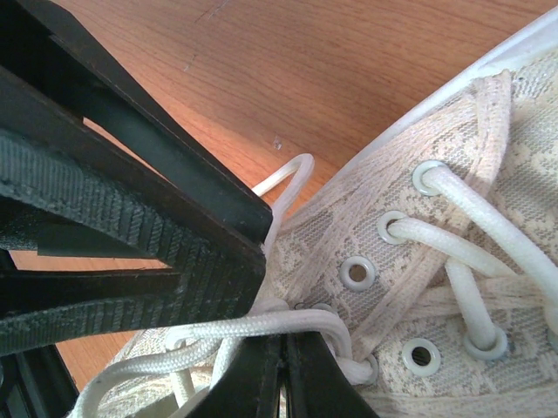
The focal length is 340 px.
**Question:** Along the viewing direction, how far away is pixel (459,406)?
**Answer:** 7.7 centimetres

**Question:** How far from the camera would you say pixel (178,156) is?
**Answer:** 8.2 centimetres

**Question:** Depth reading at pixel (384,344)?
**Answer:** 8.6 centimetres

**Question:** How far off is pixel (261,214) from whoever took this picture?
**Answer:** 8.8 centimetres

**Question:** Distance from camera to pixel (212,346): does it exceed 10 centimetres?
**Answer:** nope

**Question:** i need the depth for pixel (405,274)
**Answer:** 8.4 centimetres

